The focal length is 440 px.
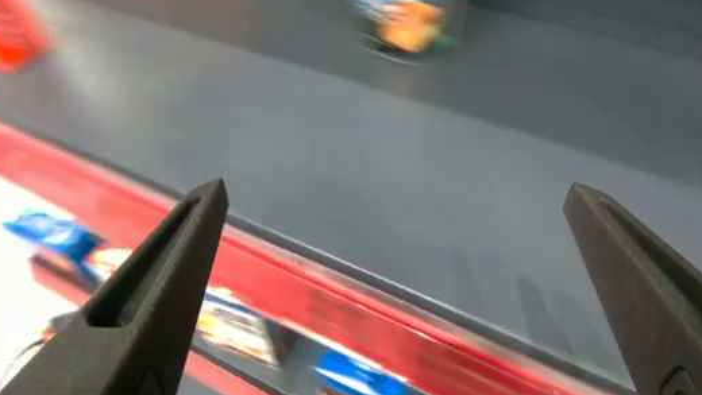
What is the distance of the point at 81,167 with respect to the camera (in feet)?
0.90

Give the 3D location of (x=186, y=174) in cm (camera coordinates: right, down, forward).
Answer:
(-10.1, -1.4, 27.5)

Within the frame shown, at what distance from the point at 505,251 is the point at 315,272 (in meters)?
0.11

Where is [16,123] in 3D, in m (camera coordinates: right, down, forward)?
(-0.221, -0.049, 0.300)

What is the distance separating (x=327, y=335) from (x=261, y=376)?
0.40 metres

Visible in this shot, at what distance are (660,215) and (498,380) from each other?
6.01 inches

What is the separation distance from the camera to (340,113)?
32.1cm

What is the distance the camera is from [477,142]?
307mm

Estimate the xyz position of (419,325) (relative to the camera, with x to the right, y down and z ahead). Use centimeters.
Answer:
(3.4, 6.4, 21.9)

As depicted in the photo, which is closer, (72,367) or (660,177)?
(72,367)

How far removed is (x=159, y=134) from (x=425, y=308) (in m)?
0.20

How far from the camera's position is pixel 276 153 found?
290mm

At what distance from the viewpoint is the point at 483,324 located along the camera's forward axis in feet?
0.70

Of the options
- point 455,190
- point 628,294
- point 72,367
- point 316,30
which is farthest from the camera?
point 316,30

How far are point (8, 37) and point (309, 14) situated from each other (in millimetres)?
225

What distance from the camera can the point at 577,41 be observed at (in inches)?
14.97

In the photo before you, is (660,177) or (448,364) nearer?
(448,364)

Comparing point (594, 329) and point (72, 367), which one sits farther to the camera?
point (594, 329)

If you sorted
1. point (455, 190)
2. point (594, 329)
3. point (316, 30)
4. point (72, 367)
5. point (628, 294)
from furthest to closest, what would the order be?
point (316, 30)
point (455, 190)
point (594, 329)
point (628, 294)
point (72, 367)

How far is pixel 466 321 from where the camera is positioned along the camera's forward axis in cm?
21.7

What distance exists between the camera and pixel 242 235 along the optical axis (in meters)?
0.24

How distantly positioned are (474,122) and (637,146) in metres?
0.11

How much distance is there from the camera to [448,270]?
0.24m
